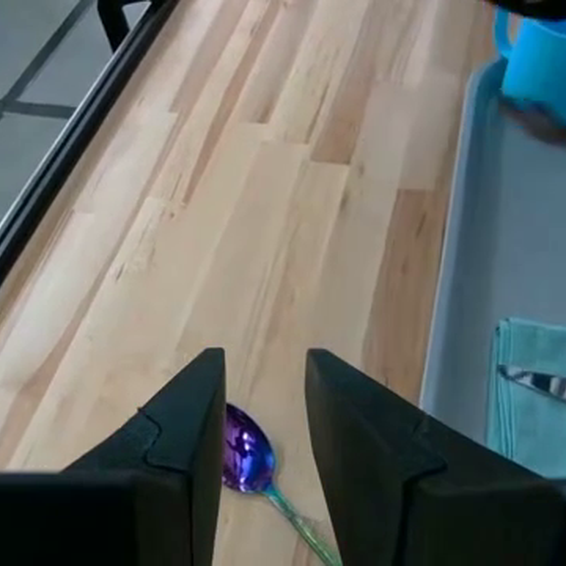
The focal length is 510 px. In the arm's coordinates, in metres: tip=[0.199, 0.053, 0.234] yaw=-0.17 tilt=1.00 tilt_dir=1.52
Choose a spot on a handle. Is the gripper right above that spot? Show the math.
Handle: at (307, 533)
Spot straight below the gripper: (318, 556)
Gap right in the picture ≈ -0.005 m
Gap up in the picture ≈ 0.012 m
Picture right, in the arm's axes = (cos(yaw), sin(yaw)) = (cos(-0.17), sin(-0.17)) = (0.986, -0.169)
Picture up, in the arm's axes = (-sin(yaw), cos(yaw)) = (0.169, 0.986)
Move = gap right × picture right + gap up × picture up = -0.005 × (0.986, -0.169) + 0.012 × (0.169, 0.986) = (-0.003, 0.013) m
New position = tip + move = (0.199, 0.053) + (-0.003, 0.013) = (0.196, 0.066) m
Length of the move = √((-0.003)² + 0.013²) = 0.013 m
Lined up (within 0.02 m)? 0.013 < 0.02, so yes
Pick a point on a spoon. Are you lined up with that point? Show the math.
Spoon: at (250, 461)
Spot straight below the gripper: (318, 556)
Gap right in the picture ≈ -0.036 m
Gap up in the picture ≈ 0.053 m
Picture right, in the arm's axes = (cos(yaw), sin(yaw)) = (cos(-0.17), sin(-0.17)) = (0.986, -0.169)
Picture up, in the arm's axes = (-sin(yaw), cos(yaw)) = (0.169, 0.986)
Move = gap right × picture right + gap up × picture up = -0.036 × (0.986, -0.169) + 0.053 × (0.169, 0.986) = (-0.027, 0.058) m
New position = tip + move = (0.199, 0.053) + (-0.027, 0.058) = (0.172, 0.111) m
Length of the move = √((-0.027)² + 0.058²) = 0.064 m
Lined up (within 0.02 m)? 0.064 ≥ 0.02, so no
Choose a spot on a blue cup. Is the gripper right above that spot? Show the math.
Blue cup: at (555, 54)
Spot straight below the gripper: (318, 556)
Gap right in the picture ≈ 0.212 m
Gap up in the picture ≈ 0.314 m
Picture right, in the arm's axes = (cos(yaw), sin(yaw)) = (cos(-0.17), sin(-0.17)) = (0.986, -0.169)
Picture up, in the arm's axes = (-sin(yaw), cos(yaw)) = (0.169, 0.986)
Move = gap right × picture right + gap up × picture up = 0.212 × (0.986, -0.169) + 0.314 × (0.169, 0.986) = (0.262, 0.274) m
New position = tip + move = (0.199, 0.053) + (0.262, 0.274) = (0.461, 0.327) m
Length of the move = √(0.262² + 0.274²) = 0.379 m
Lined up (within 0.02 m)? 0.379 ≥ 0.02, so no
